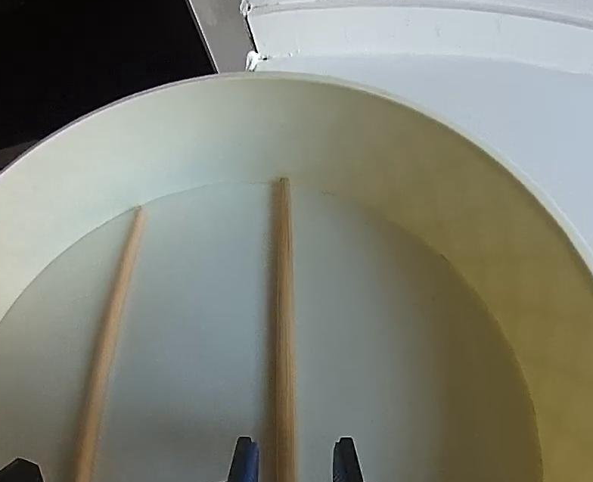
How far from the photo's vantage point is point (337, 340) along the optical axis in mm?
165

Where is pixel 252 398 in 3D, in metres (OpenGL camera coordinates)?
(-0.016, -0.055, -0.158)

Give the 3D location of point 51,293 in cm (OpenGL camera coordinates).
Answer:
(-12.1, -2.1, -20.7)

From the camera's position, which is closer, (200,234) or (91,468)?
(91,468)

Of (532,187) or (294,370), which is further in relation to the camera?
(294,370)

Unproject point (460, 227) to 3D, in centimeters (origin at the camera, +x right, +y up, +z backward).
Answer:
(5.7, 0.7, -15.8)

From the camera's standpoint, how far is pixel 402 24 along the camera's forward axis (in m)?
0.292

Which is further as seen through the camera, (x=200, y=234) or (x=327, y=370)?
(x=200, y=234)

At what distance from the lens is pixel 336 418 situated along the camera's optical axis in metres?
0.148

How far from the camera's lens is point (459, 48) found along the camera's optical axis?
294mm

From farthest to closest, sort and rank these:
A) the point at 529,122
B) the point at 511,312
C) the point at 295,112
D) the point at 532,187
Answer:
the point at 529,122, the point at 295,112, the point at 511,312, the point at 532,187

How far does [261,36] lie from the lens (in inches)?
12.57

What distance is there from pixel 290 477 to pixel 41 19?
0.947 ft

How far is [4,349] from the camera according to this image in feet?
0.639

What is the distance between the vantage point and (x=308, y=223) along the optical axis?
0.646 ft

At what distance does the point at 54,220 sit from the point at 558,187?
0.255 metres

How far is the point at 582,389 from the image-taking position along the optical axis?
0.351ft

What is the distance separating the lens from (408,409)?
145 millimetres

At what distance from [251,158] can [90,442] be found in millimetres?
137

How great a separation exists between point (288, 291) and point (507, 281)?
0.266 feet

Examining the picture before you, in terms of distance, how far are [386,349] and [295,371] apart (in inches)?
1.31

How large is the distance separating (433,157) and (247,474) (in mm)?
115

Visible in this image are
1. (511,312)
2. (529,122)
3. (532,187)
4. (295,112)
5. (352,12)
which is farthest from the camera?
(352,12)
